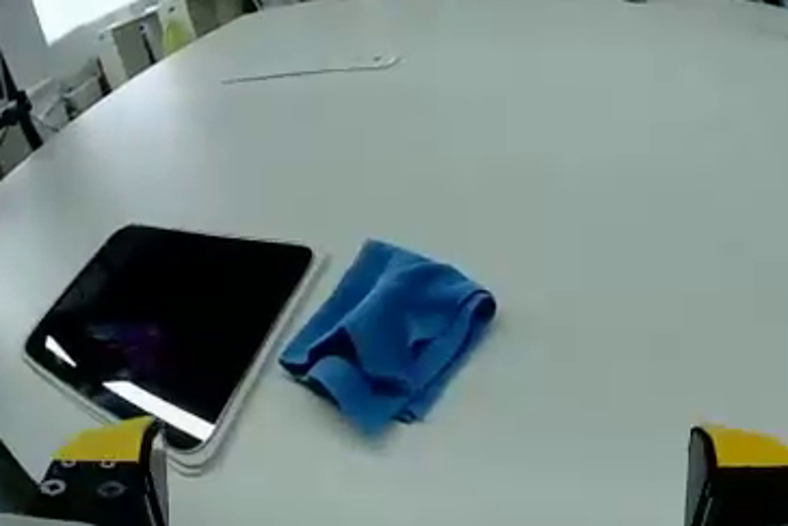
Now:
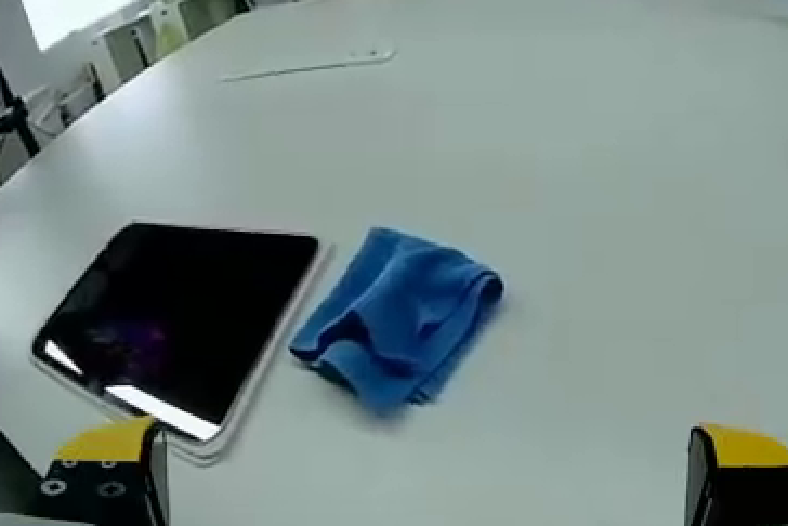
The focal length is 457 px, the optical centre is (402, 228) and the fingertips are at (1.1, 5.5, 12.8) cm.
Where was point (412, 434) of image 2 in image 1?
[400, 451]
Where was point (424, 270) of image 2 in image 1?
[417, 286]
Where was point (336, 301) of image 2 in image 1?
[326, 316]
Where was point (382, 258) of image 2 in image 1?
[374, 273]
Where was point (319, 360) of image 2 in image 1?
[307, 375]
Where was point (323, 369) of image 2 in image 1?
[312, 384]
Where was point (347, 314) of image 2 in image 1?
[336, 331]
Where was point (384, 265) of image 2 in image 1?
[376, 280]
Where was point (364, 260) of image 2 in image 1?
[356, 275]
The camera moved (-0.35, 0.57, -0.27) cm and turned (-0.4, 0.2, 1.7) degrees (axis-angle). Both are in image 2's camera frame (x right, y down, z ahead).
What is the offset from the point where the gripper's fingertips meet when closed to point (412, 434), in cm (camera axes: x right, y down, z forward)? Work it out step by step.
In image 1: (400, 451)
Lens distortion: too large to triangulate
Depth by eye: about 19.0 cm
Right of the camera: about 0.4 cm
Down from the camera: about 9.2 cm
Offset = (right, down, depth) - fingertips = (0.4, 9.2, 19.0) - (1.1, 5.5, 12.8) = (-0.7, 3.7, 6.2) cm
Between the fingers? no
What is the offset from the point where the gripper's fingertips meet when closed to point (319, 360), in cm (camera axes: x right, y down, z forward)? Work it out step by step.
In image 1: (307, 375)
Lens distortion: too large to triangulate
Depth by eye: about 21.7 cm
Right of the camera: about -4.1 cm
Down from the camera: about 6.5 cm
Offset = (right, down, depth) - fingertips = (-4.1, 6.5, 21.7) - (1.1, 5.5, 12.8) = (-5.2, 1.0, 8.9) cm
Between the fingers? no
